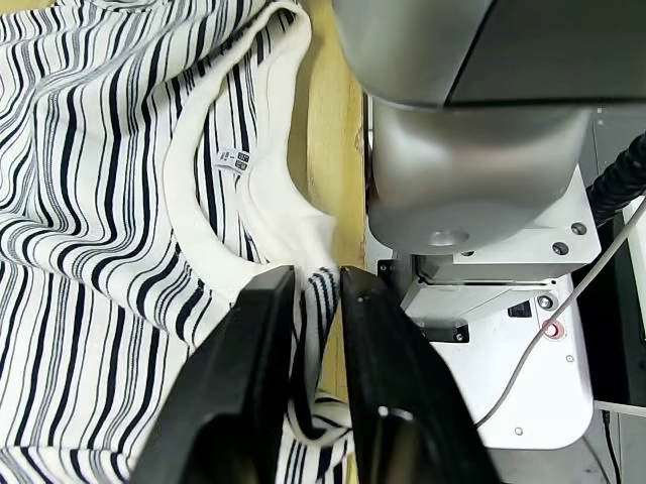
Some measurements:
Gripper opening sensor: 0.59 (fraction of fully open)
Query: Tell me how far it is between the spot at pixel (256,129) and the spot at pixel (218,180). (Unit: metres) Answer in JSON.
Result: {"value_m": 0.033}
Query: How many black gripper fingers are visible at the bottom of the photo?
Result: There are two black gripper fingers.
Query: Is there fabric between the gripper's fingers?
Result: Yes, a piece of fabric is between the gripper's fingers.
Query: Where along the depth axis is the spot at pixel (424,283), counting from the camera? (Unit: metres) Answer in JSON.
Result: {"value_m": 0.277}
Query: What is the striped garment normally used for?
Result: It is normally worn as clothing.
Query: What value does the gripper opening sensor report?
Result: The gripper opening sensor reports 0.59 of fully open.
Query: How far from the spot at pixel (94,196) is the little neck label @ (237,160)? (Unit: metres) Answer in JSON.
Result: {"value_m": 0.073}
